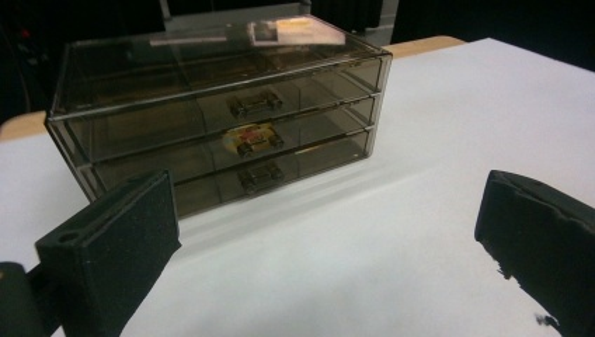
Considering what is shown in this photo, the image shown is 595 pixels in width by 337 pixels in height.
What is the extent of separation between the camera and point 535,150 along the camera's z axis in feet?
1.051

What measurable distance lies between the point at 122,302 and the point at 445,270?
0.208 m

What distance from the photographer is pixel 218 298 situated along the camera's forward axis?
19.1 centimetres

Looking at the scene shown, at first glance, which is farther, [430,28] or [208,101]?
[430,28]

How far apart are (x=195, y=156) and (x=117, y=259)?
0.156 m

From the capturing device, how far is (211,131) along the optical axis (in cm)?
20.7

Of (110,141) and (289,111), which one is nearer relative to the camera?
(110,141)

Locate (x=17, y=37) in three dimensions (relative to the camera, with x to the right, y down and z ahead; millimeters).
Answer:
(-1139, -535, 1236)

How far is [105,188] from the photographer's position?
192mm

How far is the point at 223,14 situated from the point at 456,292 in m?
1.778

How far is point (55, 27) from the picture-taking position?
53.39 inches

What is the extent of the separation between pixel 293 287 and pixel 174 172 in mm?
113

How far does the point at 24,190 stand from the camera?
0.260m

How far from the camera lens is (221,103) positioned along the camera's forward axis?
19.9cm

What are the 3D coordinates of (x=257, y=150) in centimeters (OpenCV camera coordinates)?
(-3.0, -1.3, 23.4)

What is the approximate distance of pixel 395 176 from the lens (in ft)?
0.930

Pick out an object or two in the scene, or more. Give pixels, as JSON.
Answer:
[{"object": "smoky see-through drawer box", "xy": [216, 120]}]

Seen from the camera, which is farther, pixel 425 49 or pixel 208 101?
pixel 425 49
